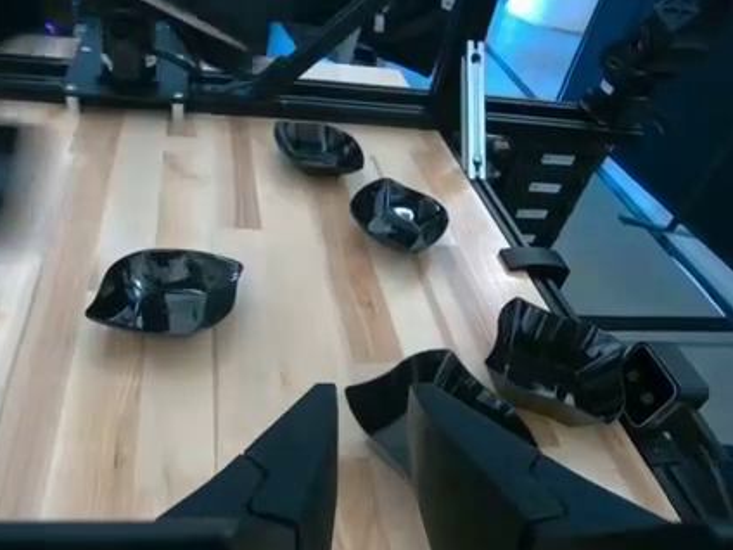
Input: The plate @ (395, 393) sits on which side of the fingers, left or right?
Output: The plate @ (395, 393)? right.
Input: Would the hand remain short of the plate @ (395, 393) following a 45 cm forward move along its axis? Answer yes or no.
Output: No.
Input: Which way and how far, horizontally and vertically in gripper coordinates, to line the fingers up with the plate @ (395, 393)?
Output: Move the gripper 3.2 cm right and 10.9 cm down.
